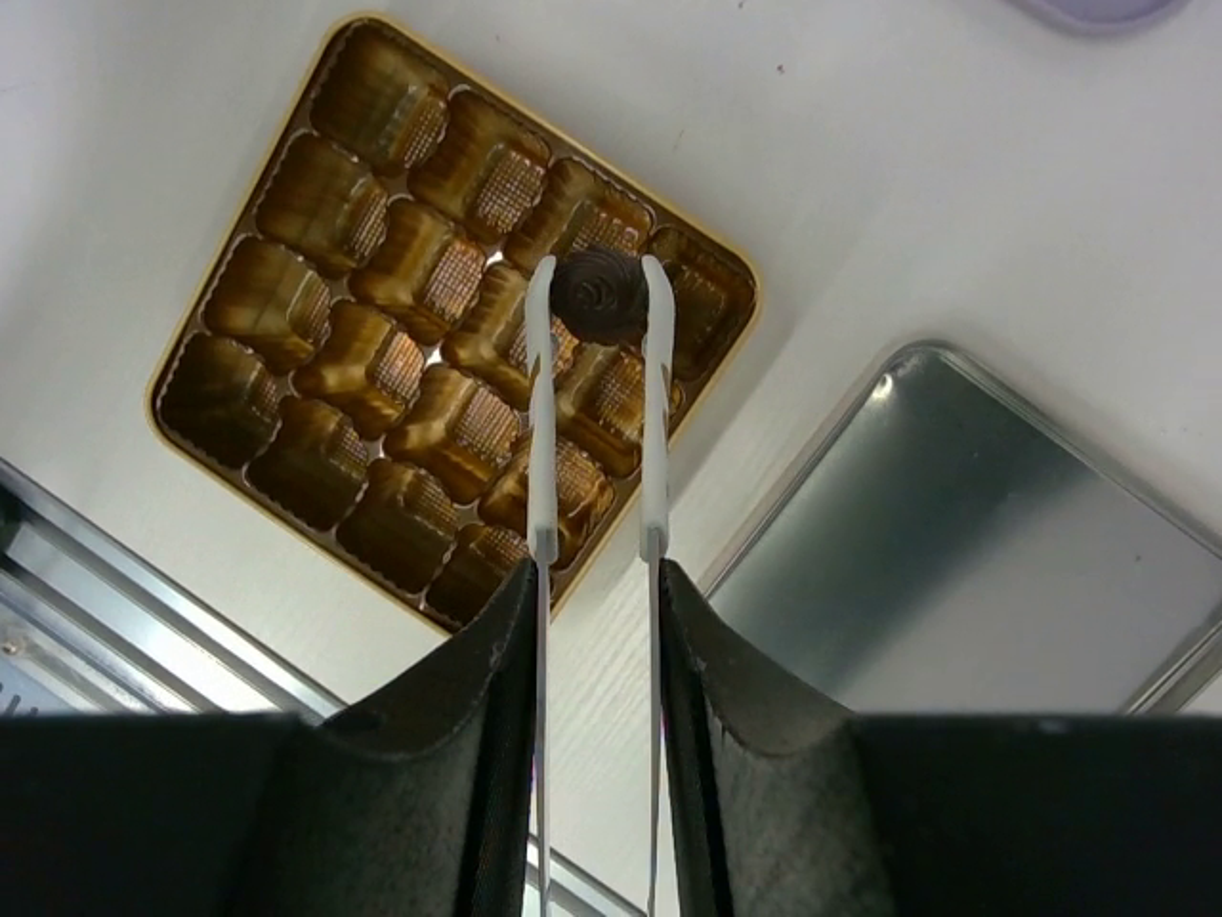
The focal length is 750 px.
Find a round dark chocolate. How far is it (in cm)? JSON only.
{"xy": [600, 295], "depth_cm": 19.9}
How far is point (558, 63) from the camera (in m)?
0.296
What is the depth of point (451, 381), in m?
0.289
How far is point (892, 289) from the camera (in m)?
0.296
